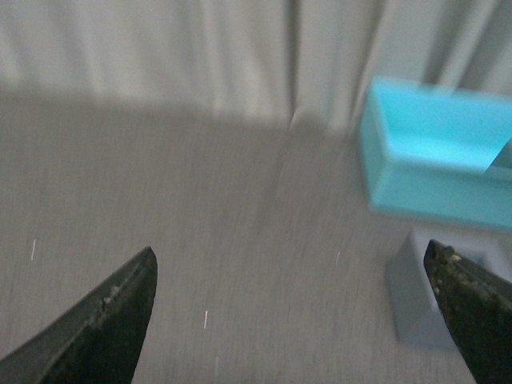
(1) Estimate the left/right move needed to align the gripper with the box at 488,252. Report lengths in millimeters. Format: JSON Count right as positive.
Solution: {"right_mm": 229}
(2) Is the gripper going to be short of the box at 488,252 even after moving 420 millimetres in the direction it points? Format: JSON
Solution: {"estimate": false}
